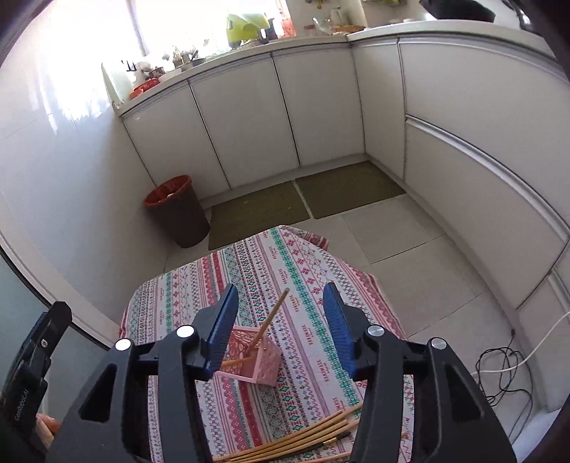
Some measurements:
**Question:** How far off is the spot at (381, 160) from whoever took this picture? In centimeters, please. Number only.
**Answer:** 100.4

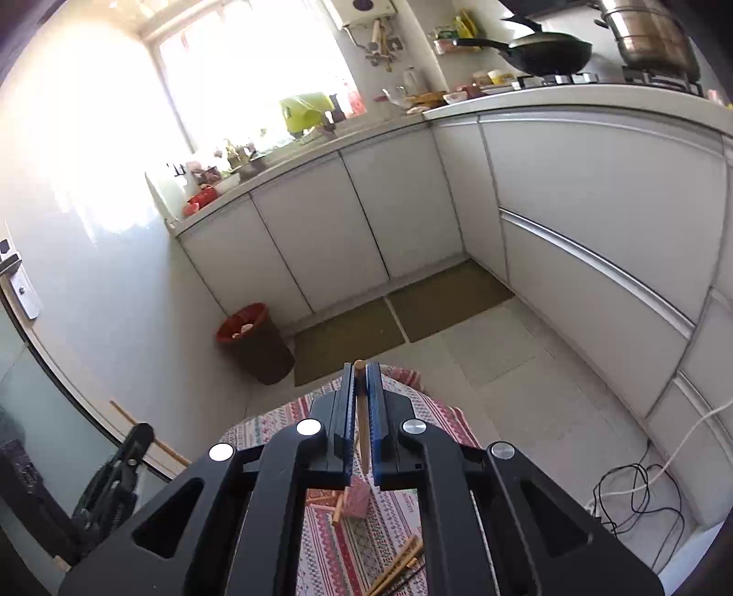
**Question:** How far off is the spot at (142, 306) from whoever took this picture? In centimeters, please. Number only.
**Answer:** 71.5

